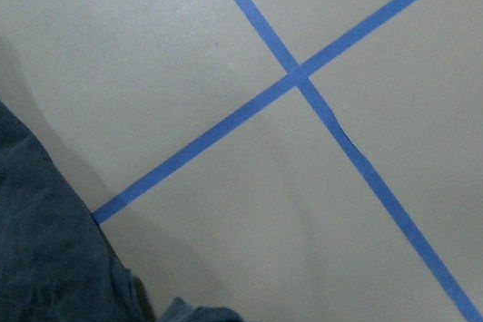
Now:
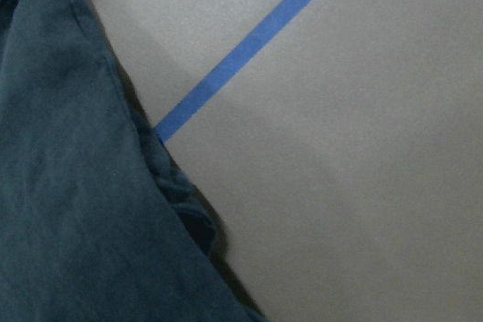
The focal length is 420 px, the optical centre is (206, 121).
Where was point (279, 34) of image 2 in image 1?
[189, 162]
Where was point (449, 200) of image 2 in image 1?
[273, 283]
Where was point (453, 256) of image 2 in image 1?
[270, 316]
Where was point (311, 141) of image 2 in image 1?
[200, 237]
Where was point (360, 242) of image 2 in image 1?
[221, 304]
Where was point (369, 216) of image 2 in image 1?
[228, 288]
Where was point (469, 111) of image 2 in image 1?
[292, 232]
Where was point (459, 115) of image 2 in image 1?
[286, 234]
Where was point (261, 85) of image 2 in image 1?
[173, 195]
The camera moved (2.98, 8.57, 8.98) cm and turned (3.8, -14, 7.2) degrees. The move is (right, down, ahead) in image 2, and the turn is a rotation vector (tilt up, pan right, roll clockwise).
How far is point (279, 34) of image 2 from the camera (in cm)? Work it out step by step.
Same point in image 1: (189, 162)
Lens distortion: small
With the camera's turn undone = (189, 162) rotated by (-3.8, 14, -7.2) degrees = (300, 187)
Shift in y = 187 - 34 = 153 px
Pixels from centre = 187 - 121 = 66 px
Depth = (focal length * move down - pixels from centre * move ahead) / shift = (420 * 8.57 - 66 * 8.98) / 153 = (3599.4 - 592.68) / 153 = 3006.72 / 153 = 19.7 cm
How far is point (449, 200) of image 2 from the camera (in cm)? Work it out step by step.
Same point in image 1: (273, 283)
Lens distortion: small
With the camera's turn undone = (273, 283) rotated by (-3.8, 14, -7.2) degrees = (413, 313)
Shift in y = 313 - 200 = 113 px
Pixels from centre = 313 - 121 = 192 px
Depth = (focal length * move down - pixels from centre * move ahead) / shift = (420 * 8.57 - 192 * 8.98) / 113 = (3599.4 - 1724.16) / 113 = 1875.24 / 113 = 16.6 cm
